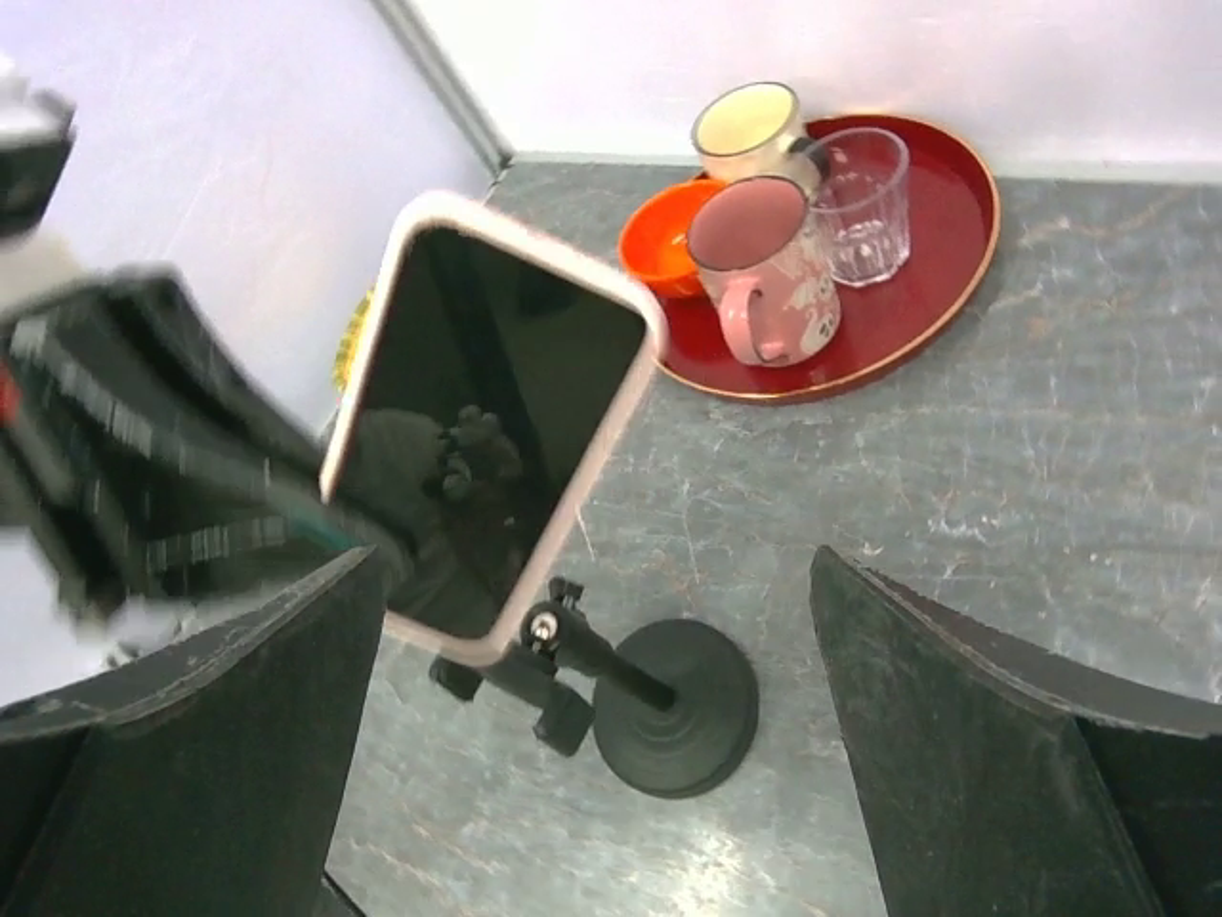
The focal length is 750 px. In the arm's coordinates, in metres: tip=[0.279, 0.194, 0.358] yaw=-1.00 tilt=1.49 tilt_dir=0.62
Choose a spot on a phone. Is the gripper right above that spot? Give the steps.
Phone: at (506, 358)
Going straight down, the gripper lands at: (880, 823)
Offset right in the image ≈ -0.032 m
Offset up in the image ≈ 0.075 m
Image right, in the arm's axes = (cos(yaw), sin(yaw)) = (cos(-1.00), sin(-1.00)) = (0.540, -0.841)
Image up, in the arm's axes = (-sin(yaw), cos(yaw)) = (0.841, 0.540)
Move = offset right × image right + offset up × image up = -0.032 × (0.540, -0.841) + 0.075 × (0.841, 0.540) = (0.046, 0.067) m
New position = tip + move = (0.279, 0.194) + (0.046, 0.067) = (0.325, 0.261) m
Distance to move = √(0.046² + 0.067²) = 0.081 m
Lined up (within 0.02 m)? 0.081 ≥ 0.02, so no
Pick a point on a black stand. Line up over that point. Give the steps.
Black stand: at (673, 715)
Going straight down, the gripper lands at: (880, 823)
Offset right in the image ≈ -0.109 m
Offset up in the image ≈ 0.067 m
Image right, in the arm's axes = (cos(yaw), sin(yaw)) = (cos(-1.00), sin(-1.00)) = (0.540, -0.841)
Image up, in the arm's axes = (-sin(yaw), cos(yaw)) = (0.841, 0.540)
Move = offset right × image right + offset up × image up = -0.109 × (0.540, -0.841) + 0.067 × (0.841, 0.540) = (-0.003, 0.128) m
New position = tip + move = (0.279, 0.194) + (-0.003, 0.128) = (0.276, 0.322) m
Distance to move = √((-0.003)² + 0.128²) = 0.128 m
Lined up before the move (within 0.02 m)? 0.128 ≥ 0.02, so no
